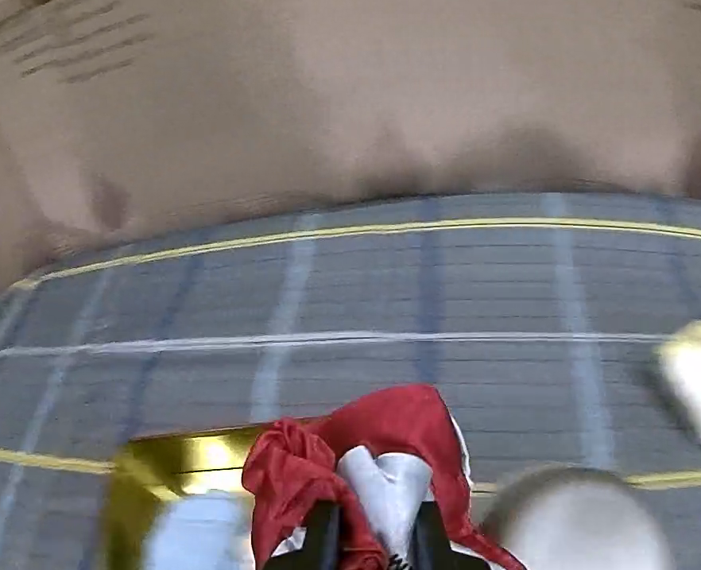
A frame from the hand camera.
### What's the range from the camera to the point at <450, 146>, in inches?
14.8

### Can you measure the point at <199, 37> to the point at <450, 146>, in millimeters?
212

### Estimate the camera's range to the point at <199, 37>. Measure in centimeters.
32.0

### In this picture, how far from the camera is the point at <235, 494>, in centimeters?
23.1

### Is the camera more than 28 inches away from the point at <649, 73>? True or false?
false

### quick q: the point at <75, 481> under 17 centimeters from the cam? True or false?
false

